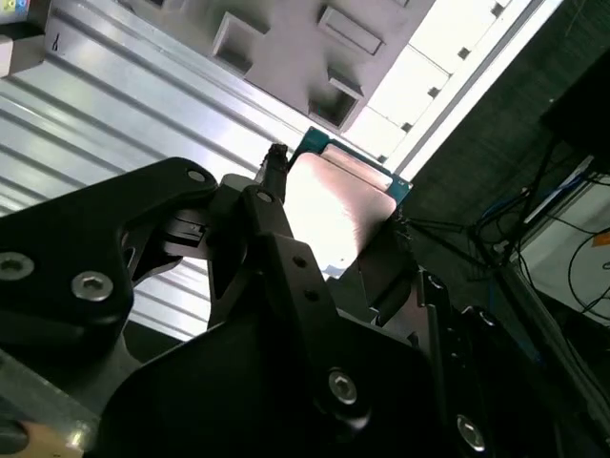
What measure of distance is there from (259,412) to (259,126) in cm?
34.3

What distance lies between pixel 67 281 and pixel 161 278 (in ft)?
1.491

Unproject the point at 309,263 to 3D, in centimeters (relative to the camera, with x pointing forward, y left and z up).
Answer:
(8.7, -0.1, -0.8)

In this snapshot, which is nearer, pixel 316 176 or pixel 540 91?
pixel 316 176

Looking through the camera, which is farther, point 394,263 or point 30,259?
point 394,263

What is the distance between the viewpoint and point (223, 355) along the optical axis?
2.65 inches

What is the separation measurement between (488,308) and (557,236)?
1.570 ft

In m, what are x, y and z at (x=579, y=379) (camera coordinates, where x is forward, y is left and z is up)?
(0.970, -0.718, -0.394)

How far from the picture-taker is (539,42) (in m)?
1.069

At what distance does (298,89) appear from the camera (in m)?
0.349

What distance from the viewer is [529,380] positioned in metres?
0.091

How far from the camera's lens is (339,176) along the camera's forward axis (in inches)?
5.29

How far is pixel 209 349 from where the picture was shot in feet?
0.220

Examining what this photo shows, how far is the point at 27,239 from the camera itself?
0.211 ft

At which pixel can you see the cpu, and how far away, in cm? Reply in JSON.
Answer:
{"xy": [336, 196], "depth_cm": 13.9}

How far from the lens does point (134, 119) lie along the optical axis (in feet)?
1.228

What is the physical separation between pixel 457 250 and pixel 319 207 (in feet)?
3.750

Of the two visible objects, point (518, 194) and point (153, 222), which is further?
point (518, 194)
